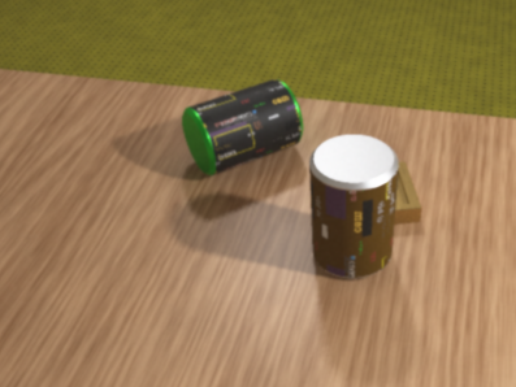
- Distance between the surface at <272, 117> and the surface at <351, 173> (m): 0.19
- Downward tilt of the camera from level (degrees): 39
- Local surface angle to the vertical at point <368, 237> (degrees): 0
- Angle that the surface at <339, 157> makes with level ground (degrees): 0
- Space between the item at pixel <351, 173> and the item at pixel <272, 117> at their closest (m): 0.12
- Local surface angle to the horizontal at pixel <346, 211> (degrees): 90
